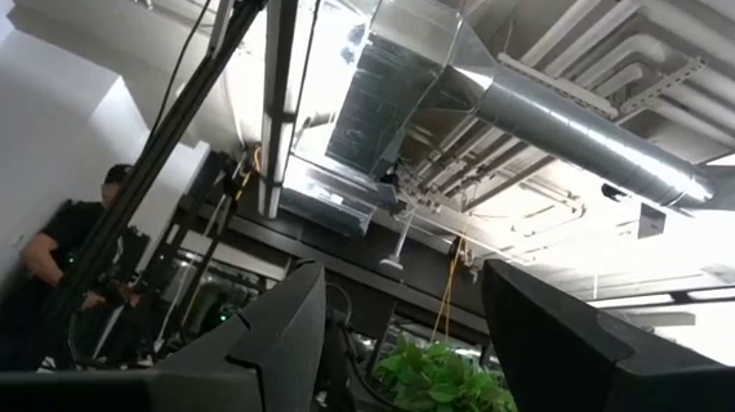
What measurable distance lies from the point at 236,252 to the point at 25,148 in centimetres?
209.7

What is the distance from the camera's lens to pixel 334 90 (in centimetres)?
275.2

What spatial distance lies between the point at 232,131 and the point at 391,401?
12.715ft

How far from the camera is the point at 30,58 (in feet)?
10.795

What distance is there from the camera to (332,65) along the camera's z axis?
2543mm

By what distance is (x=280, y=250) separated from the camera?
15.424 ft

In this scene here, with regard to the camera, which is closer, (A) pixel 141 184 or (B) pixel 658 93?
(A) pixel 141 184

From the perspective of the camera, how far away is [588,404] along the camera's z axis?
0.063 meters

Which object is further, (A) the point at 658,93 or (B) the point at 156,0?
(B) the point at 156,0

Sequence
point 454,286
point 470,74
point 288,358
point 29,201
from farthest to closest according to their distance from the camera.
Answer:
point 454,286
point 29,201
point 470,74
point 288,358

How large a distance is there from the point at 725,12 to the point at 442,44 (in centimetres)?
121.3

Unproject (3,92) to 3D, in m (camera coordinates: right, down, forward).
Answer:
(-2.703, -0.846, 3.129)

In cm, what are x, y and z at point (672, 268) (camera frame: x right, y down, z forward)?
(219.7, 45.0, 293.3)

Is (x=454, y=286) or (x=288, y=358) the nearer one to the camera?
(x=288, y=358)

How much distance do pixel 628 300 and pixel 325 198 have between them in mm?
2839

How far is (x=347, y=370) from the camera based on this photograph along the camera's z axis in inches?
22.25

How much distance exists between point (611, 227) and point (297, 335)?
382.3cm

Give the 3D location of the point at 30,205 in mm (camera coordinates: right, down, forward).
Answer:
(-2539, -4, 3161)

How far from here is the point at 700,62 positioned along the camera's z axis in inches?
76.37

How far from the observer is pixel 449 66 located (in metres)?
2.059

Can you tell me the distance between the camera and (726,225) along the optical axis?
234.4 cm

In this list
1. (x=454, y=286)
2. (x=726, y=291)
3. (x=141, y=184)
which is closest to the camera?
(x=141, y=184)

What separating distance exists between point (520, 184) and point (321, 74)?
1.846 metres
